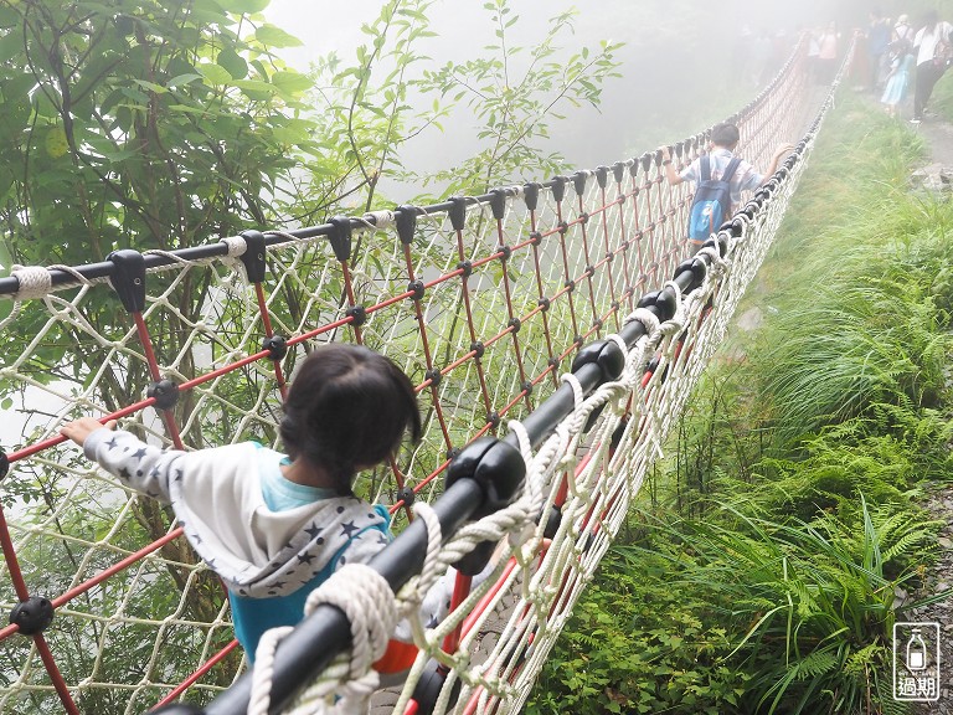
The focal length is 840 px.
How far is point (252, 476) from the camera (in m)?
1.074
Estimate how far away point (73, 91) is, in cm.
170.7
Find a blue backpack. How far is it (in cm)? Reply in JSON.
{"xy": [710, 200], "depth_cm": 378.1}
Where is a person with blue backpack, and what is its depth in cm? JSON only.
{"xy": [717, 181], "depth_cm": 377.0}
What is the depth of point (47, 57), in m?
1.639
